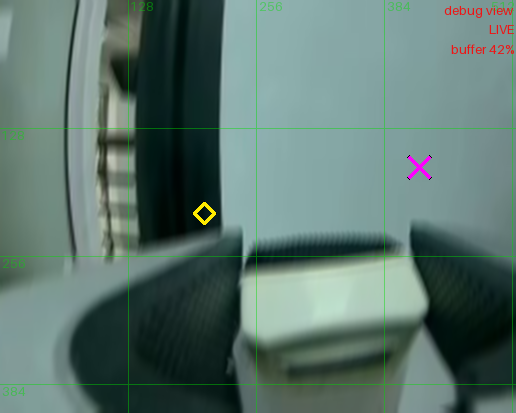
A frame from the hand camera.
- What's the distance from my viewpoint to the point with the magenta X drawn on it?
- Roughly 14.5 cm.
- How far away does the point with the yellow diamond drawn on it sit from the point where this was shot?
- The point with the yellow diamond drawn on it sits about 15.0 cm away.
